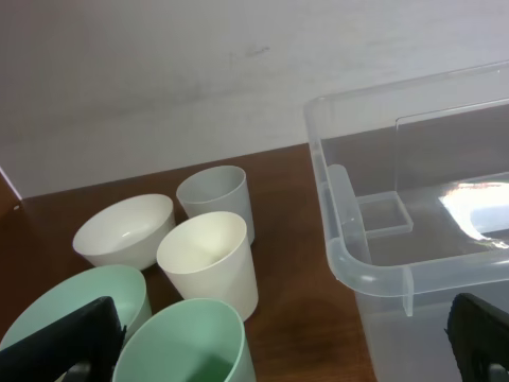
In reach or out of reach: with a 90 cm straight-line reach from the fingertips, is the white bowl at (119, 238) within reach? Answer in JSON.

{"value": true}

Determine whether a 6 cm forward translation of the gripper moves the fingertips beyond the point level with the teal cup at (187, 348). Answer in JSON.

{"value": false}

To get the teal cup onto the white bowl at (119, 238), is the required image direction down or up? Answer in JSON.

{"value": "up"}

Is the teal cup hovering to the left of the claw? Answer in JSON.

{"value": true}

